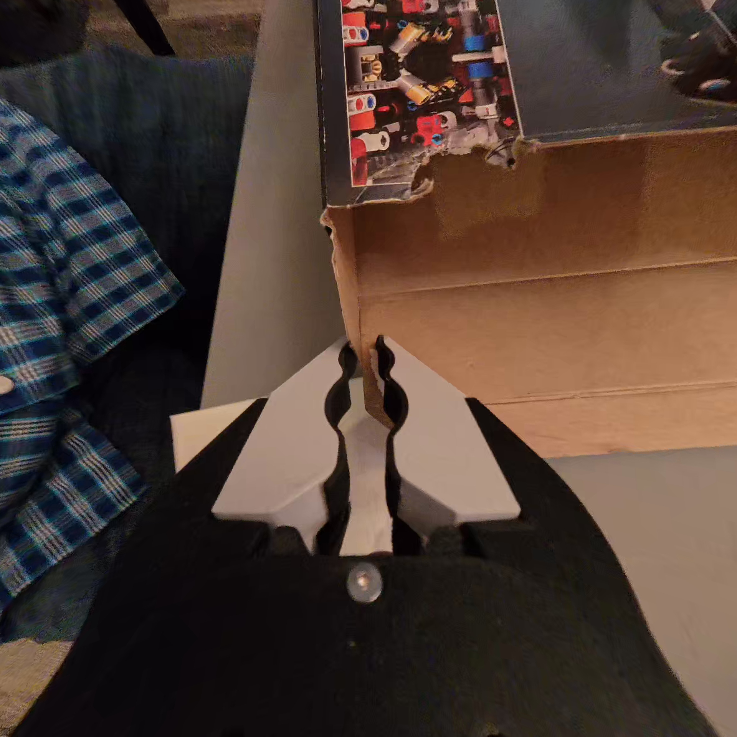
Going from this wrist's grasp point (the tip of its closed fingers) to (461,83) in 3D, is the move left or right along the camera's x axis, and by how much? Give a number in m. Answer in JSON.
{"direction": "right", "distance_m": 0.033}

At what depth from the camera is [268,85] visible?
0.216 meters

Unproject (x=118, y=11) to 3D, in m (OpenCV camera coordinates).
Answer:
(-0.945, -1.352, 1.170)

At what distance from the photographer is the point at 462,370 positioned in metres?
0.166

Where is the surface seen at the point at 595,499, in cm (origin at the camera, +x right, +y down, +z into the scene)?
(11.7, 6.8, 16.0)

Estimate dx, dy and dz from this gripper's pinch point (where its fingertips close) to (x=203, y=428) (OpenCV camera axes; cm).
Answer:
(-9.9, 5.0, 3.2)

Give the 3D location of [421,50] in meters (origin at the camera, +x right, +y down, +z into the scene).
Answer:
(0.020, -0.119, 0.115)

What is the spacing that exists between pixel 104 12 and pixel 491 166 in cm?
191.8

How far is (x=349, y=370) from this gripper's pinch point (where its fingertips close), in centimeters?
3.1

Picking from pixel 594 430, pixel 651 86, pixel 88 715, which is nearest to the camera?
pixel 88 715

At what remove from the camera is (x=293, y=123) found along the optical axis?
0.687 feet

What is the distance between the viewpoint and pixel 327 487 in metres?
0.069

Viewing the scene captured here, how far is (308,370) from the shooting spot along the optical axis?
10.6cm

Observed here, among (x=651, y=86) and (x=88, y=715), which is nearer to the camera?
(x=88, y=715)

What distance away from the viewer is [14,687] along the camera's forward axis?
0.846 metres

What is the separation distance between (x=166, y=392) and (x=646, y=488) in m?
0.325

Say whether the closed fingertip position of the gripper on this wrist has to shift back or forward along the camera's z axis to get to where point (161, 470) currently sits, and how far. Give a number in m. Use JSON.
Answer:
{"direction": "forward", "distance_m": 0.075}

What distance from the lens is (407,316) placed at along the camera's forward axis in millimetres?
172

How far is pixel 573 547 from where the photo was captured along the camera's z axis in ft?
0.190

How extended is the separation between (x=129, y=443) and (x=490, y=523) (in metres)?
0.260

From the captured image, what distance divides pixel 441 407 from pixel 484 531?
0.037m

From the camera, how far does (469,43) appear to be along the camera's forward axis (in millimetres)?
115

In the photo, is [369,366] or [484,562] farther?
[369,366]

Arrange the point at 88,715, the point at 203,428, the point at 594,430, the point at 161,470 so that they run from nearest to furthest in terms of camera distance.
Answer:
the point at 88,715 → the point at 594,430 → the point at 203,428 → the point at 161,470

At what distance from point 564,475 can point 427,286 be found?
12.4 cm

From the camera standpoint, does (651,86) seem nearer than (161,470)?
Yes
